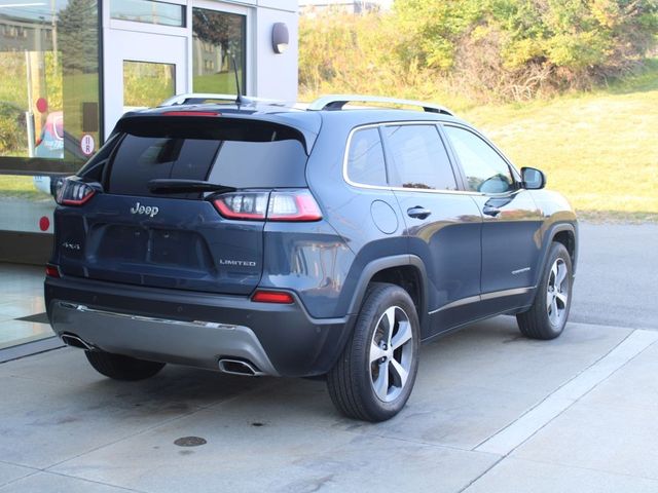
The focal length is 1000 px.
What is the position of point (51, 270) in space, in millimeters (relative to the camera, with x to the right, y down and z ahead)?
(-1573, 137, 5688)

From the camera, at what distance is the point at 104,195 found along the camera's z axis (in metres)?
5.41

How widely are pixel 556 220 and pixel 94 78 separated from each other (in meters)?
4.64

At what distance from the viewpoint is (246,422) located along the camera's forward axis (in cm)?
555

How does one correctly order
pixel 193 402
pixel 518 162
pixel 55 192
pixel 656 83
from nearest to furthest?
1. pixel 193 402
2. pixel 55 192
3. pixel 518 162
4. pixel 656 83

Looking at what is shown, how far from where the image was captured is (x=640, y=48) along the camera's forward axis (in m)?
34.5

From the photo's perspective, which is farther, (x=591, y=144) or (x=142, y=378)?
(x=591, y=144)

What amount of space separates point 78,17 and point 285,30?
2.57 m

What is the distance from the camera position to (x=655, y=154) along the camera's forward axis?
84.9ft

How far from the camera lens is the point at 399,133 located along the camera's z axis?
6.06m

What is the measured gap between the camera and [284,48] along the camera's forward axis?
11.6 m

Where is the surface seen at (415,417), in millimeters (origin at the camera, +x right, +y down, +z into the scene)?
(493, 972, 5688)

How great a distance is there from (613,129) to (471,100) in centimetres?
620

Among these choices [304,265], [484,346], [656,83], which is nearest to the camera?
[304,265]

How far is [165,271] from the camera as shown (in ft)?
16.9

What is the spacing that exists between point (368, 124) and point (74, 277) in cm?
186

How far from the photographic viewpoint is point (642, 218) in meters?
17.5

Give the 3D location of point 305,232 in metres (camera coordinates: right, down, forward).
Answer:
(-0.12, -0.07, 5.00)

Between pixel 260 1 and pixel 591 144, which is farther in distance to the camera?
pixel 591 144

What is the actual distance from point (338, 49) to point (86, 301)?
107 feet

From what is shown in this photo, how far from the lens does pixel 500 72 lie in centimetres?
3375

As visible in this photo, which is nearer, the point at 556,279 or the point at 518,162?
the point at 556,279

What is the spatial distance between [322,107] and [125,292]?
1504 millimetres
